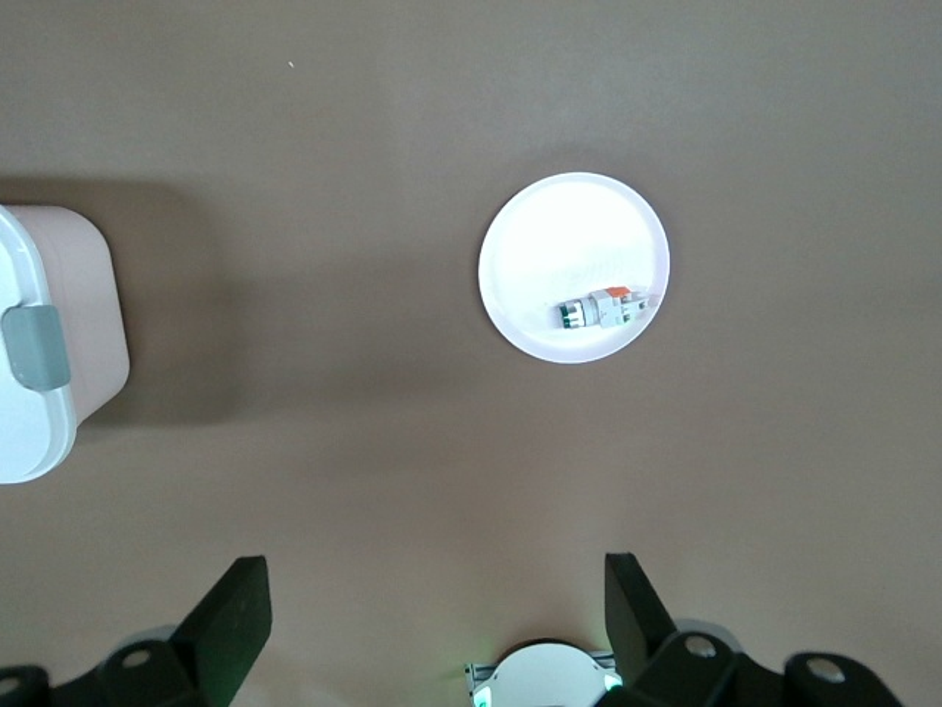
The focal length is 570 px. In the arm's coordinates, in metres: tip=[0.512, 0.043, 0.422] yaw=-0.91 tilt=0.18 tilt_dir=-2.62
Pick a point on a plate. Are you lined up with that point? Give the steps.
Plate: at (577, 234)
Where the gripper would land: (469, 291)
Gap right in the picture ≈ 0.106 m
Gap up in the picture ≈ 0.055 m
Picture right, in the arm's axes = (cos(yaw), sin(yaw)) = (cos(-0.91), sin(-0.91)) = (0.614, -0.790)
Picture up, in the arm's axes = (-sin(yaw), cos(yaw)) = (0.790, 0.614)
Move = gap right × picture right + gap up × picture up = 0.106 × (0.614, -0.790) + 0.055 × (0.790, 0.614) = (0.109, -0.050) m
New position = tip + move = (0.512, 0.043) + (0.109, -0.050) = (0.621, -0.007) m
Distance to move = √(0.109² + (-0.050)²) = 0.120 m
Lined up (within 0.02 m)? 0.120 ≥ 0.02, so no
